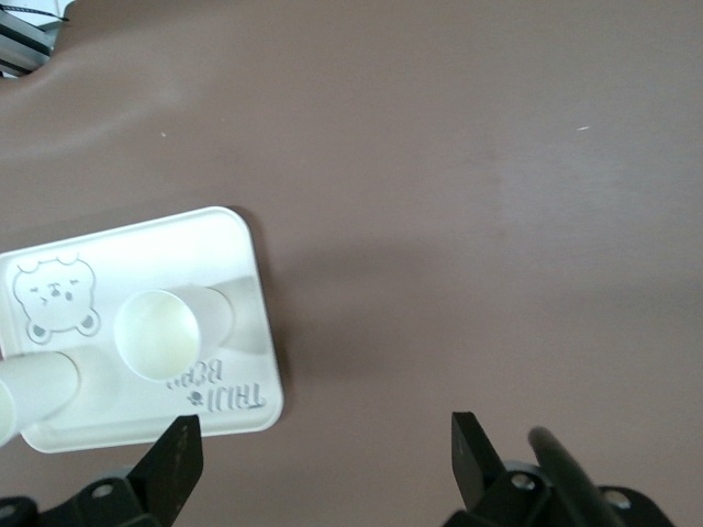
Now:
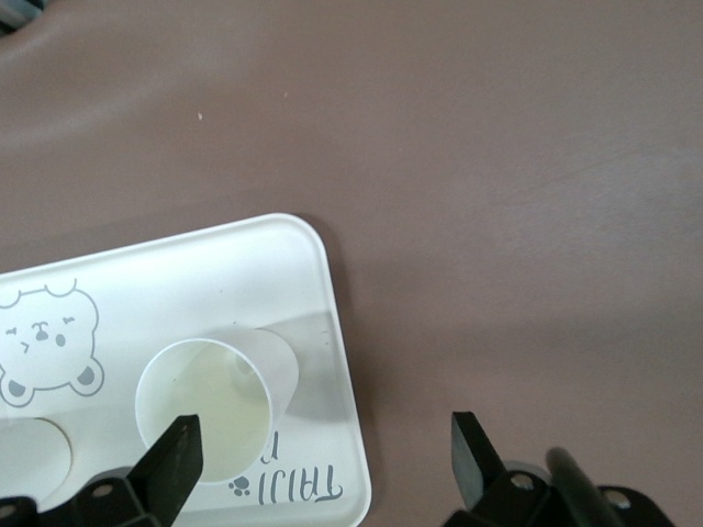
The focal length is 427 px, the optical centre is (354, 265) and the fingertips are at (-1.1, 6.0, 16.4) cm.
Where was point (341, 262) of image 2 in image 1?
[262, 241]
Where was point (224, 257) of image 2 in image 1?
[181, 237]
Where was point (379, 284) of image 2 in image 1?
[288, 257]
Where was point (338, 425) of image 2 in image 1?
[261, 356]
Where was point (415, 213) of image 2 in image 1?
[313, 206]
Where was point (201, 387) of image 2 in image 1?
[161, 326]
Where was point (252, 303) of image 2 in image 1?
[201, 270]
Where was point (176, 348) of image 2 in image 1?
[141, 297]
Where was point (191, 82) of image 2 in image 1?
[157, 110]
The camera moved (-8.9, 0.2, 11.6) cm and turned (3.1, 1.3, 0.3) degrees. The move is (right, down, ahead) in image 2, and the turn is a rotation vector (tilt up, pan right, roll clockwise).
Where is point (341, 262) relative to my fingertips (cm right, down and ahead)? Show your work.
Match in image 1: (262, 241)
Lens distortion: small
Corrected for the turn = (262, 241) rotated by (-3.1, -1.3, -0.3) degrees = (252, 265)
Shift in x = 252 - 341 = -89 px
Pixels from centre = 252 - 354 = -102 px
Depth = (focal length × move right - pixels from centre × move ahead) / shift = (427 × (-8.9) - (-102) × 11.6) / (-89) = (-3800.3 - (-1183.2)) / (-89) = -2617.1 / (-89) = 29.4 cm
Right of the camera = (x - centre x) × depth / focal length = (341 - 354) × 29.4 / 427 = -0.9 cm
Down from the camera = (y - centre y) × depth / focal length = (262 - 265) × 29.4 / 427 = -0.2 cm
From the fingertips = (right, down, depth) - fingertips = (-0.9, -0.2, 29.4) - (-1.1, 6.0, 16.4) = (0.2, -6.2, 13.0) cm
Between the fingers? no
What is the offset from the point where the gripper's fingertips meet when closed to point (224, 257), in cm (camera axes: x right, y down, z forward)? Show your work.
Match in image 1: (181, 237)
Lens distortion: small
Corrected for the turn = (181, 237) rotated by (-3.1, -1.3, -0.3) degrees = (170, 261)
Shift in x = 170 - 224 = -54 px
Pixels from centre = 170 - 354 = -184 px
Depth = (focal length × move right - pixels from centre × move ahead) / shift = (427 × (-8.9) - (-184) × 11.6) / (-54) = (-3800.3 - (-2134.4)) / (-54) = -1665.9 / (-54) = 30.9 cm
Right of the camera = (x - centre x) × depth / focal length = (224 - 354) × 30.9 / 427 = -9.4 cm
Down from the camera = (y - centre y) × depth / focal length = (257 - 265) × 30.9 / 427 = -0.6 cm
From the fingertips = (right, down, depth) - fingertips = (-9.4, -0.6, 30.9) - (-1.1, 6.0, 16.4) = (-8.3, -6.6, 14.5) cm
Between the fingers? no
